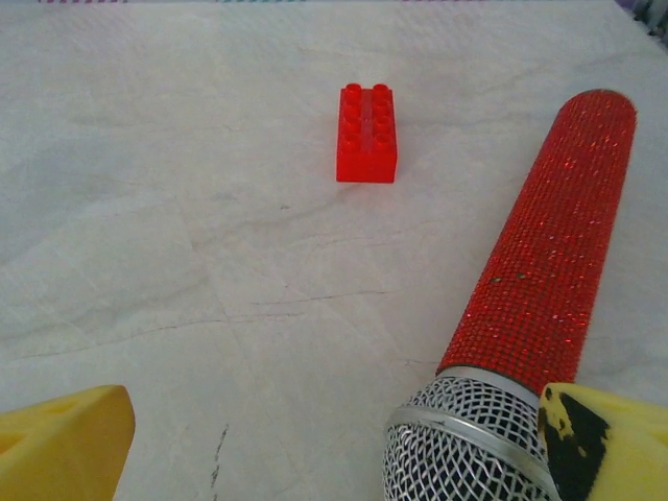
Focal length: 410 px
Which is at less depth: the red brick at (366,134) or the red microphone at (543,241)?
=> red microphone
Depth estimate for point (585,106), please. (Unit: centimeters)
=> 20.9
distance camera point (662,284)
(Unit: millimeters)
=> 186
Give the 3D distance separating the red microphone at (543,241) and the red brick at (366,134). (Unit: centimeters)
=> 10.9
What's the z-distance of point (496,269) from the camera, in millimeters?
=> 154
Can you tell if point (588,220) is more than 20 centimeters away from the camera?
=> no
